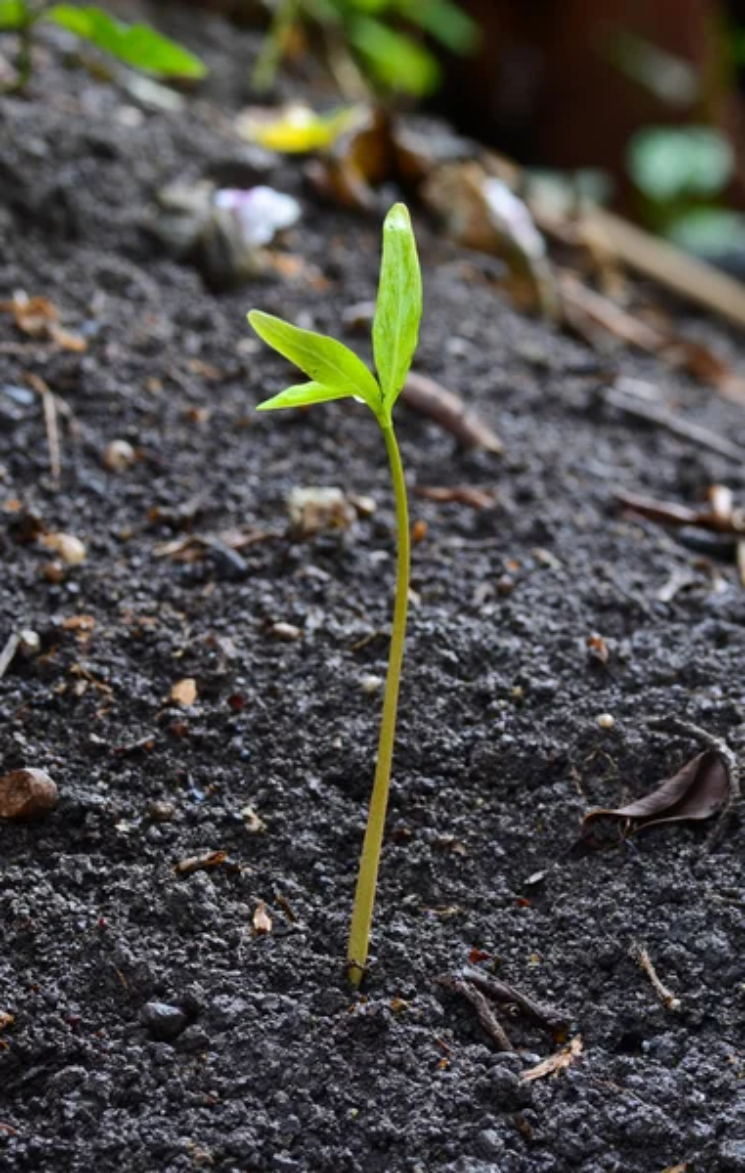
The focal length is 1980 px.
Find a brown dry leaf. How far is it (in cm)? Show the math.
Pixel: (675, 796)
Edge pixels: (583, 831), (728, 775)
Size in the image = √((728 − 583)² + (831 − 775)²) = 155 px
Actual size ≈ 1.9 cm
Distance = focal length × actual size / size in the image = 1980 × 1.9 / 155 = 24.3 cm
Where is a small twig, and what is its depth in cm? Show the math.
Pixel: (726, 759)
Edge pixels: (673, 714), (728, 825)
Size in the image = √((728 − 673)² + (825 − 714)²) = 124 px
Actual size ≈ 1.6 cm
Distance = focal length × actual size / size in the image = 1980 × 1.6 / 124 = 25.5 cm
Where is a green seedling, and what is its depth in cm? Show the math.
Pixel: (378, 397)
Edge pixels: (360, 978), (395, 204)
Size in the image = √((395 − 360)² + (978 − 204)²) = 775 px
Actual size ≈ 8.2 cm
Distance = focal length × actual size / size in the image = 1980 × 8.2 / 775 = 20.9 cm
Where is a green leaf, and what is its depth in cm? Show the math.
Pixel: (397, 304)
Edge pixels: (390, 407), (401, 204)
Size in the image = √((401 − 390)² + (407 − 204)²) = 203 px
Actual size ≈ 2.2 cm
Distance = focal length × actual size / size in the image = 1980 × 2.2 / 203 = 21.5 cm
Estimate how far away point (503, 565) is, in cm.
29.9
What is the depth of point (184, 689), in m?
0.26
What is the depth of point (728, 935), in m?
0.23
